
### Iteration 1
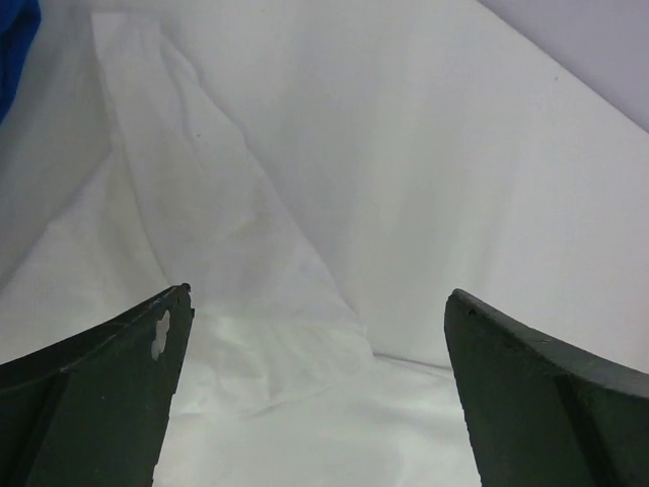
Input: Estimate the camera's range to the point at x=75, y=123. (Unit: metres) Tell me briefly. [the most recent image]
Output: Roughly 0.163 m from the viewpoint.

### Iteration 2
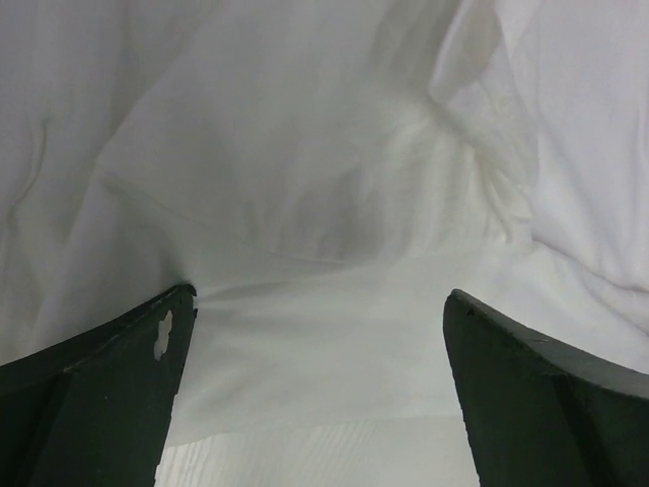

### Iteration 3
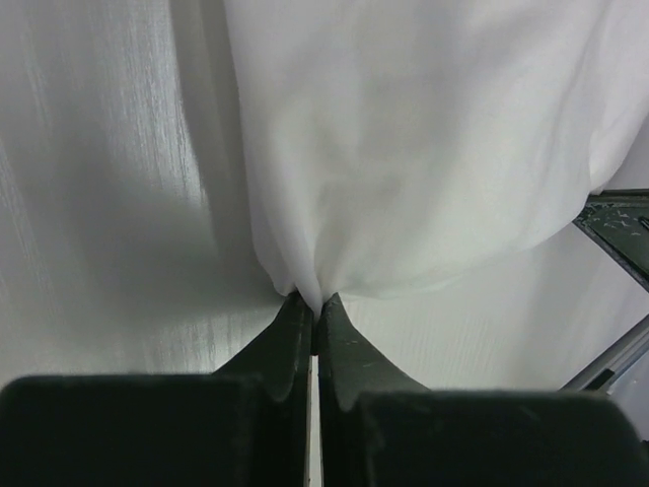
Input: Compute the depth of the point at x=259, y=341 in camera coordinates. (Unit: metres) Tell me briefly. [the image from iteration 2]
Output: 0.177 m, roughly.
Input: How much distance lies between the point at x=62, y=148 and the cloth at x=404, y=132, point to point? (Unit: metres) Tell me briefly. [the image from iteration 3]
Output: I get 0.098 m.
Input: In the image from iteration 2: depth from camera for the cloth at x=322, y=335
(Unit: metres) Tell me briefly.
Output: The camera is 0.192 m from the cloth at x=322, y=335.
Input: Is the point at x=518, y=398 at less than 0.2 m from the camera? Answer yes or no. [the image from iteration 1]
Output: yes
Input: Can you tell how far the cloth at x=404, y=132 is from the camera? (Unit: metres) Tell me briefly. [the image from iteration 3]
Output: It's about 0.143 m away.
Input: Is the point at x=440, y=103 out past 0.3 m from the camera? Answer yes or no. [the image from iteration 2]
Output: no
